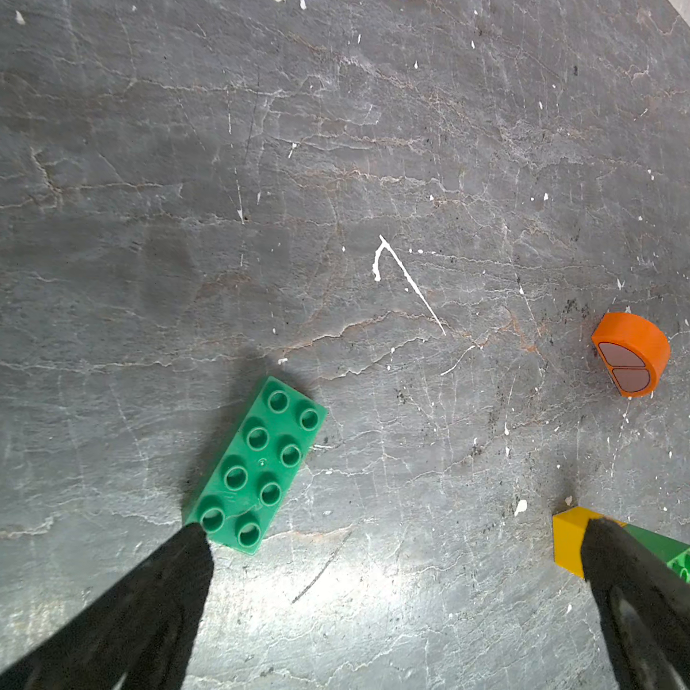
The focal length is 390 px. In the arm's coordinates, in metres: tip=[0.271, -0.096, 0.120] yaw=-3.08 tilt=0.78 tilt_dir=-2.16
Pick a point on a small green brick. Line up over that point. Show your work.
Small green brick: pixel (234, 506)
Where the gripper would land: (297, 476)
Offset right in the picture ≈ -0.026 m
Offset up in the picture ≈ -0.008 m
Picture right, in the arm's axes = (cos(yaw), sin(yaw)) = (cos(-3.08), sin(-3.08)) = (-0.998, -0.062)
Picture up, in the arm's axes = (-sin(yaw), cos(yaw)) = (0.062, -0.998)
Move = offset right × picture right + offset up × picture up = -0.026 × (-0.998, -0.062) + (-0.008) × (0.062, -0.998) = (0.025, 0.010) m
Target = tip + move = (0.271, -0.096) + (0.025, 0.010) = (0.296, -0.086) m
Length of the move = √(0.025² + 0.010²) = 0.027 m
Lined up to begin with (within 0.02 m)? 0.027 ≥ 0.02, so no
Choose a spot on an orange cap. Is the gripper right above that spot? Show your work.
Orange cap: pixel (633, 346)
Where the gripper would land: (297, 476)
Offset right in the picture ≈ 0.255 m
Offset up in the picture ≈ 0.064 m
Picture right, in the arm's axes = (cos(yaw), sin(yaw)) = (cos(-3.08), sin(-3.08)) = (-0.998, -0.062)
Picture up, in the arm's axes = (-sin(yaw), cos(yaw)) = (0.062, -0.998)
Move = offset right × picture right + offset up × picture up = 0.255 × (-0.998, -0.062) + 0.064 × (0.062, -0.998) = (-0.251, -0.080) m
Target = tip + move = (0.271, -0.096) + (-0.251, -0.080) = (0.020, -0.176) m
Length of the move = √((-0.251)² + (-0.080)²) = 0.263 m
Lined up (within 0.02 m)? 0.263 ≥ 0.02, so no
